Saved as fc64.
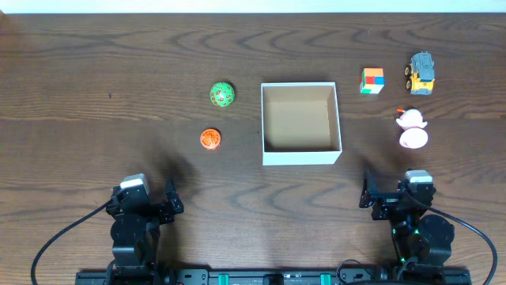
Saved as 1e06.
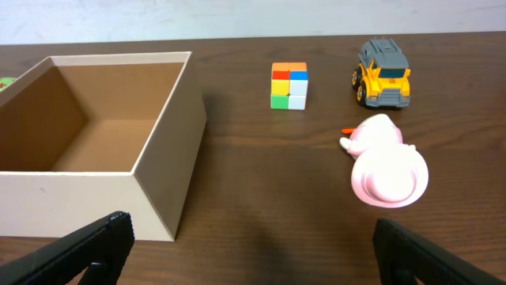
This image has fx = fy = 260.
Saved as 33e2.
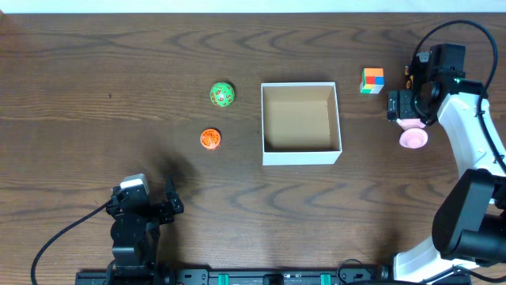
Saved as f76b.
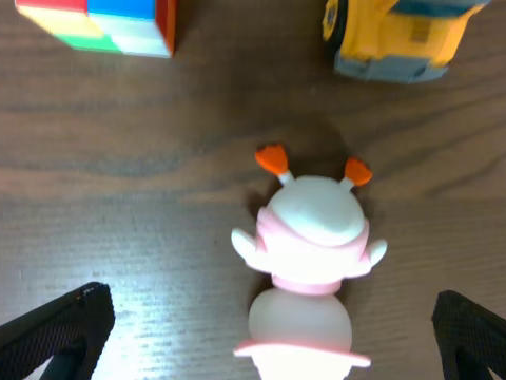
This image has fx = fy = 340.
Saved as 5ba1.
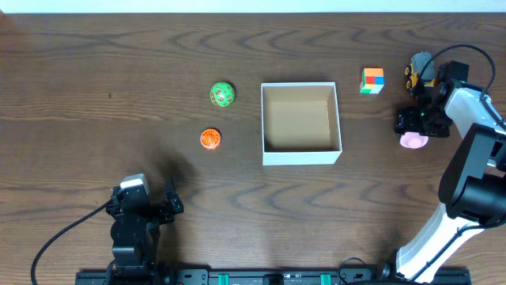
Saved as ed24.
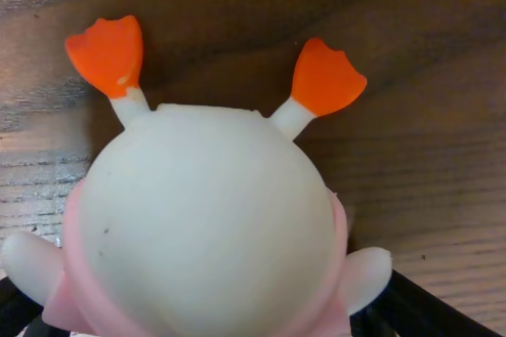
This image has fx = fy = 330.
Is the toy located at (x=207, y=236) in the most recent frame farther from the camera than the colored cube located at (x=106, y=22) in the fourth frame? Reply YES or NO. NO
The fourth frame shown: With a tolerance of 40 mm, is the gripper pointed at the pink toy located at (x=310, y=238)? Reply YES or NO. YES
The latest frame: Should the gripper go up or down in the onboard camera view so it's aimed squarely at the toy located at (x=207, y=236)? up
